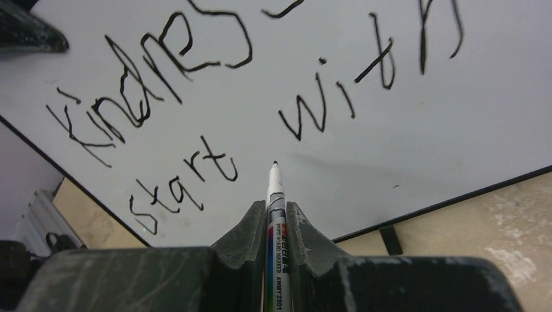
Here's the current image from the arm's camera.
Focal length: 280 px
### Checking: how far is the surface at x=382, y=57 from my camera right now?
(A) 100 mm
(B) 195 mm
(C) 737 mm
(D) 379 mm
(B)

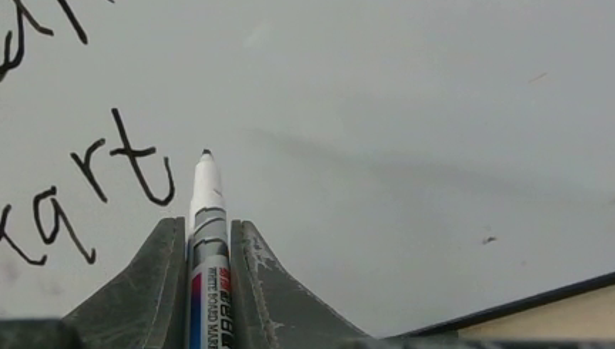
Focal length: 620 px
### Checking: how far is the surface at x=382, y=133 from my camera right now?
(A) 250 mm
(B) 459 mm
(A)

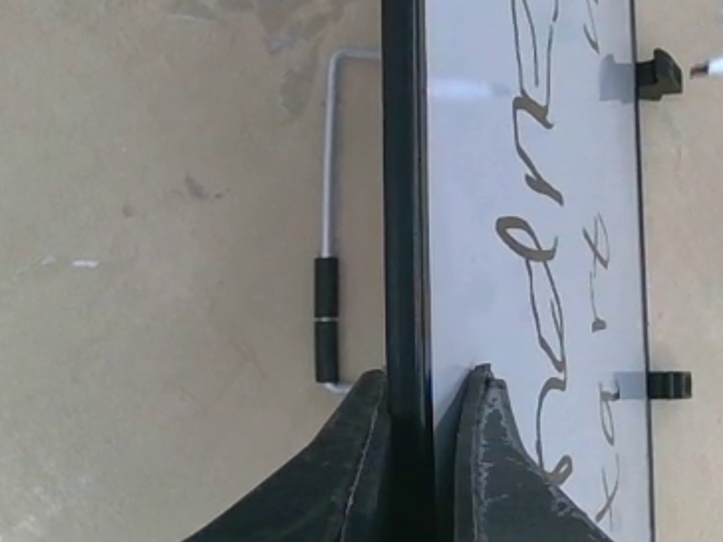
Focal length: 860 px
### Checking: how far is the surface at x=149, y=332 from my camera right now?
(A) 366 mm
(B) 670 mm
(A)

